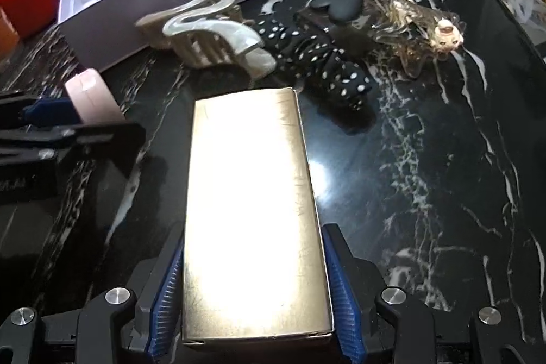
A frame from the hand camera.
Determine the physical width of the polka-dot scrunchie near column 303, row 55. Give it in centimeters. roughly 2.7 cm
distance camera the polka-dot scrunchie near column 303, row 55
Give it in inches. Somewhere near 7.0 in.
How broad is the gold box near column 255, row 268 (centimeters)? I'd say 4.1 cm.
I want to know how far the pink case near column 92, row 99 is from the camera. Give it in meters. About 0.162 m from the camera.
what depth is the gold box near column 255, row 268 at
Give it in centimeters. It's 9.2 cm away.
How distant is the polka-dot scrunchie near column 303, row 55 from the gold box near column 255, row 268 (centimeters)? Around 12.3 cm, point to point.
